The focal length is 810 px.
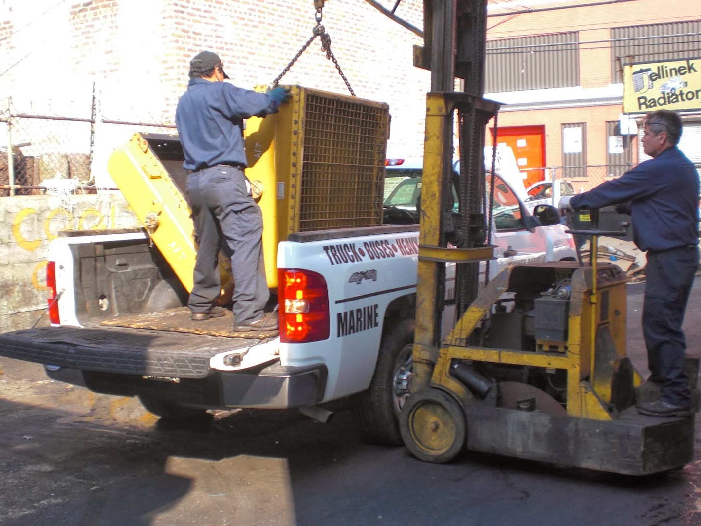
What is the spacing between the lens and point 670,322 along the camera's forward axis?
4.63m

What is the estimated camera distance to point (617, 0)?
21.9 m

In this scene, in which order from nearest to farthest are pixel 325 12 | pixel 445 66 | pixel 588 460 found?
pixel 588 460 < pixel 445 66 < pixel 325 12

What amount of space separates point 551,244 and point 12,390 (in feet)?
17.0

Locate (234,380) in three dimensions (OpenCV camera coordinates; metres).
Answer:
(-0.62, 0.63, 4.37)

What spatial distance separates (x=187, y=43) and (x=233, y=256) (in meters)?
9.30

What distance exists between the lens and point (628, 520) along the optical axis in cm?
407

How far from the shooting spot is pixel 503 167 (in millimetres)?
11131

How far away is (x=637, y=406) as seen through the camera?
469 cm

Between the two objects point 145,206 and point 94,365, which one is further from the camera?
point 145,206

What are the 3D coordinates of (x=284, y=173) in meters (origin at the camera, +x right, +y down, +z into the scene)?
(-0.41, -0.57, 5.11)

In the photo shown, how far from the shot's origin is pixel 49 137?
11515 mm

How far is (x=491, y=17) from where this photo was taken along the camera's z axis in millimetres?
30794

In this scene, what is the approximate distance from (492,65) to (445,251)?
28.4 m

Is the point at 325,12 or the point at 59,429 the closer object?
the point at 59,429

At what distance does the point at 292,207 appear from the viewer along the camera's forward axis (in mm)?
5095

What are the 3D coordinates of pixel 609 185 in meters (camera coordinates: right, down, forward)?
(1.53, -0.46, 4.77)

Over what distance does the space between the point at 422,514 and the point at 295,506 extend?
2.26ft

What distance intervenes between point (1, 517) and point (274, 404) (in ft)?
5.14

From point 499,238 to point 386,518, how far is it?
128 inches

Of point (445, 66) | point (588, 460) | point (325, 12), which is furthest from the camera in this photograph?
point (325, 12)

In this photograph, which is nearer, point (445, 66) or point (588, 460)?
point (588, 460)

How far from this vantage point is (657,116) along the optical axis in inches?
191
